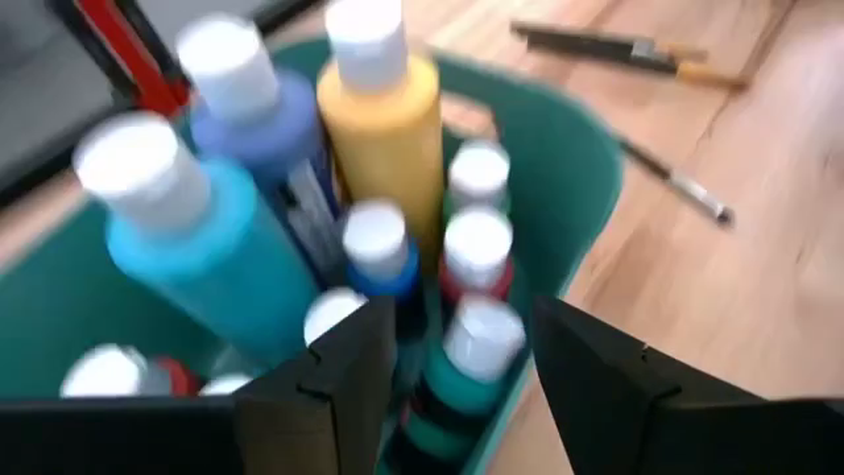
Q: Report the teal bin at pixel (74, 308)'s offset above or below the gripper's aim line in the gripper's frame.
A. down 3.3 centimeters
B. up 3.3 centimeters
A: A. down 3.3 centimeters
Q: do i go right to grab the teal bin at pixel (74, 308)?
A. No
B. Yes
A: A. No
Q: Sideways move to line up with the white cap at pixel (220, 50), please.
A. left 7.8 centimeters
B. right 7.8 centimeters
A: A. left 7.8 centimeters
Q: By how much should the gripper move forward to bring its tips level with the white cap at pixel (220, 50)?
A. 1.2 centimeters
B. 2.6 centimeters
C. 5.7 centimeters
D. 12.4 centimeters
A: C. 5.7 centimeters
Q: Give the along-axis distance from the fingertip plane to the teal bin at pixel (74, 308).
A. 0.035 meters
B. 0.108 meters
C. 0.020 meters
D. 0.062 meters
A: D. 0.062 meters
